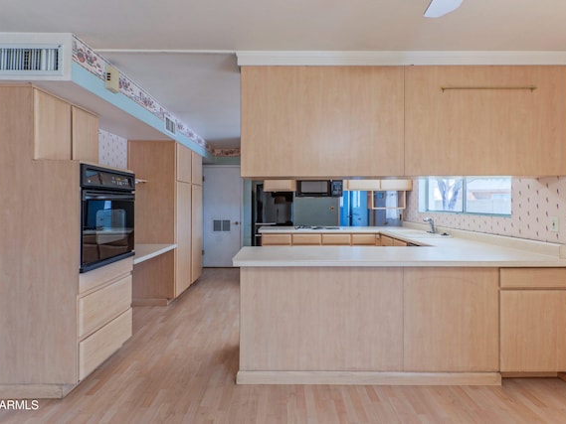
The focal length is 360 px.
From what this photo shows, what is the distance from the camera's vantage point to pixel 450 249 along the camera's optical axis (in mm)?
2829

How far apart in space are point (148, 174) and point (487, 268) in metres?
3.68

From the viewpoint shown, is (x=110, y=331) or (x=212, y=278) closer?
(x=110, y=331)

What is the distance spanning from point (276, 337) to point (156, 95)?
2637 mm

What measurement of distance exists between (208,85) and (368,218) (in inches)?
195

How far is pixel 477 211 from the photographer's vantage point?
3506 millimetres

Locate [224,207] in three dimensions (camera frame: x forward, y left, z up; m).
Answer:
(6.77, 1.11, 0.09)

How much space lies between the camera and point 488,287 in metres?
2.36

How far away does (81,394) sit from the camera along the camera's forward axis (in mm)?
2294

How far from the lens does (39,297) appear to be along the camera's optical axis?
7.42 feet

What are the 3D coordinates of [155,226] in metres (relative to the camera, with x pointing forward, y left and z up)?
(4.35, 1.55, -0.18)

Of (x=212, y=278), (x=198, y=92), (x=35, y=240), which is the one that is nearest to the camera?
(x=35, y=240)

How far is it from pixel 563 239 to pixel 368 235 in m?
2.49

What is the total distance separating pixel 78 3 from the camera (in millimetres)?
1917

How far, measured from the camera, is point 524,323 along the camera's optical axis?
2347mm

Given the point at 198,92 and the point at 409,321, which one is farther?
the point at 198,92

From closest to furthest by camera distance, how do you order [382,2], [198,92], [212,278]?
1. [382,2]
2. [198,92]
3. [212,278]

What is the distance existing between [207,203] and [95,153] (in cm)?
380

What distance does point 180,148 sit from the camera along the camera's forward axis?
454 cm

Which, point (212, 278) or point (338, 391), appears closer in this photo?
point (338, 391)

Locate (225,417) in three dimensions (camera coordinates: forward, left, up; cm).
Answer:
(202, 33, -116)

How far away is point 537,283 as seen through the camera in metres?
2.35

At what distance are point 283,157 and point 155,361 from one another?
6.06 ft
